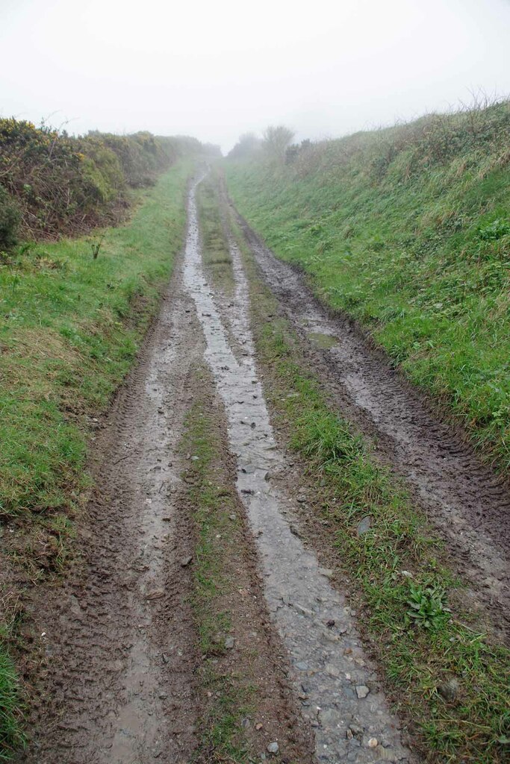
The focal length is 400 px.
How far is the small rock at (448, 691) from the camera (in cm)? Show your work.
Edge pixels: (441, 696), (459, 684)
Physical size ≈ 19.9 cm
Size in the image = √((459 - 441)² + (696 - 684)²) = 22 px
Distance from the camera = focal length · physical size / size in the image = 400 · 19.9 / 22 = 361.8 cm
